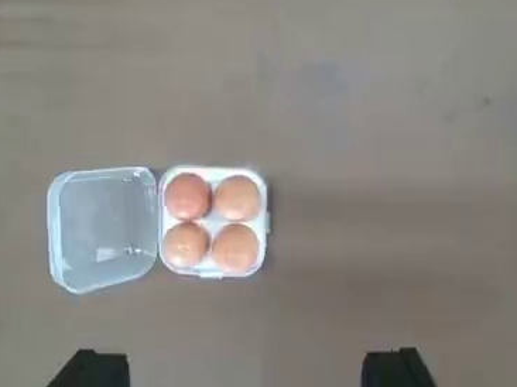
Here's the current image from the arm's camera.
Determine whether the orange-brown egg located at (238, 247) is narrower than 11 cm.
Yes
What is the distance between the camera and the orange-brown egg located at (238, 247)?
49.4 cm
